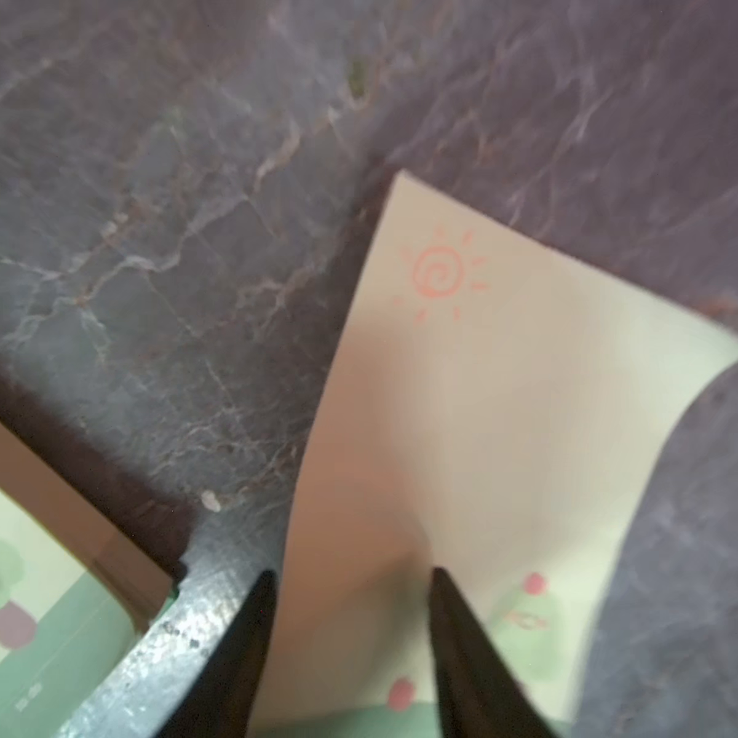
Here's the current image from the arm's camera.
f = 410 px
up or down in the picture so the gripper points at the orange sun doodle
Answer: up
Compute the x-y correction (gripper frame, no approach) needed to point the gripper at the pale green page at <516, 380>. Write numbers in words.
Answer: right: four centimetres / up: four centimetres
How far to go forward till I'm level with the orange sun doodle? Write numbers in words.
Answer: three centimetres
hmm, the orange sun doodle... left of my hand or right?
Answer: right
